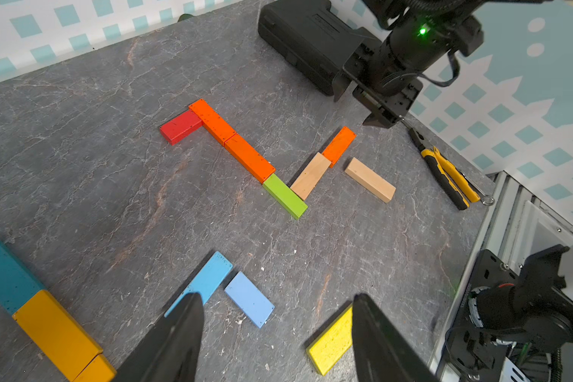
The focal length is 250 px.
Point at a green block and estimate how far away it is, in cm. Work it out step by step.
Location: (281, 192)
Edge pixels: (267, 178), (302, 213)
Apparent size = √((302 - 267)² + (213 - 178)²) = 49 px
Physical size ≈ 7.4 cm
Distance = focal length × physical size / apparent size = 250 × 7.4 / 49 = 37.8 cm
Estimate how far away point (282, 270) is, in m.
0.349
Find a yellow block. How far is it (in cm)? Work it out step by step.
Location: (62, 339)
Edge pixels: (26, 302), (86, 366)
Apparent size = √((86 - 26)² + (366 - 302)²) = 88 px
Physical size ≈ 8.9 cm
Distance = focal length × physical size / apparent size = 250 × 8.9 / 88 = 25.3 cm
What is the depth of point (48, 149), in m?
0.356
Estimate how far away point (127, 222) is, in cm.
33.4
